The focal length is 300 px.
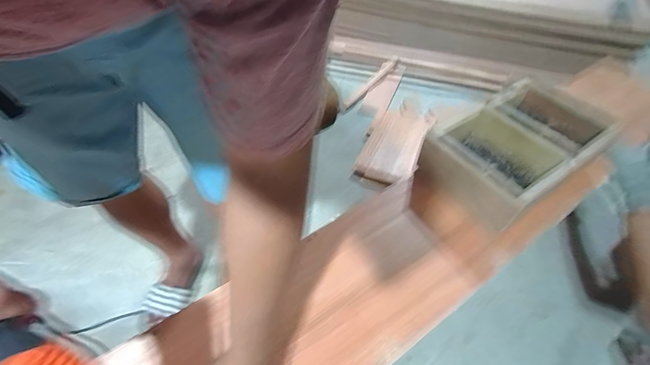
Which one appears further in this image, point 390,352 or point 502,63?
point 502,63

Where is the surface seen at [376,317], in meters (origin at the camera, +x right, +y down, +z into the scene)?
(0.083, 0.217, 0.479)

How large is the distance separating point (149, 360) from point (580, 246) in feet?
4.133

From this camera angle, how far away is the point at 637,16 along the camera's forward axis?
1507 millimetres

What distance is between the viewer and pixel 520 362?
0.797 metres

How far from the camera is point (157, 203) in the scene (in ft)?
2.287

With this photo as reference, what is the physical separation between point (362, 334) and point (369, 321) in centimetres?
2.2

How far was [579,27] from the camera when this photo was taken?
1561 millimetres

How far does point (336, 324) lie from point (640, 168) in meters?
0.786

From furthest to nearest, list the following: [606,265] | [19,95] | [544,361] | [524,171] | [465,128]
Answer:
[606,265] → [544,361] → [465,128] → [524,171] → [19,95]

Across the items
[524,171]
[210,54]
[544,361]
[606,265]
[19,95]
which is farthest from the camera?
[606,265]

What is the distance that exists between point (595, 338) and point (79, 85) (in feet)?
4.269

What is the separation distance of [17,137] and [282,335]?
1.572ft

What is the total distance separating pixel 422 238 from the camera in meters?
0.585

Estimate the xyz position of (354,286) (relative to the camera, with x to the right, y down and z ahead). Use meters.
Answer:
(0.050, 0.178, 0.507)

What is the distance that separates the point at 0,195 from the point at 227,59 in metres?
1.470

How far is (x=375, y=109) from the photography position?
1407mm

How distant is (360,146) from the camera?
4.179 ft

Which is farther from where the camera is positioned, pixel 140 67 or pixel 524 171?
pixel 524 171

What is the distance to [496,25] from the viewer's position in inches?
61.80

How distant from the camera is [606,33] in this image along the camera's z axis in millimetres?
1463

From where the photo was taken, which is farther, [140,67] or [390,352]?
[390,352]

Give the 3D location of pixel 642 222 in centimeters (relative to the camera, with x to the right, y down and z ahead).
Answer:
(70.6, 8.8, 66.4)
